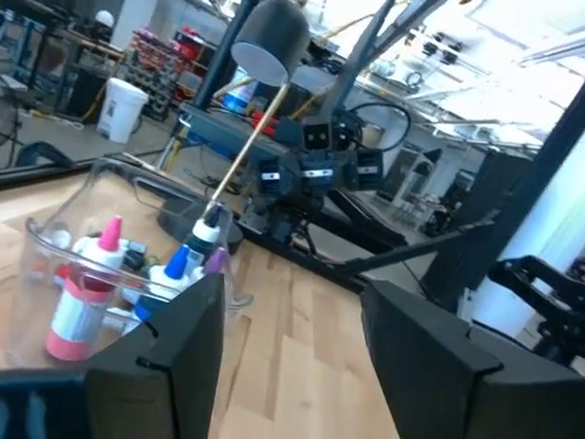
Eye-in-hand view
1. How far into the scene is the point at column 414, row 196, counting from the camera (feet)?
12.8 ft
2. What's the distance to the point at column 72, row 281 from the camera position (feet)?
0.8 ft
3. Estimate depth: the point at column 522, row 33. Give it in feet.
9.4 ft
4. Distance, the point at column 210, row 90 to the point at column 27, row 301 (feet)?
3.1 ft
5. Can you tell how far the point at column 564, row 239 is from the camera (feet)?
9.4 ft
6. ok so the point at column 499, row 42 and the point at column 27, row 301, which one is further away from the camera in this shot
the point at column 499, row 42
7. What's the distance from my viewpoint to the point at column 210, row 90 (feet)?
3.6 ft
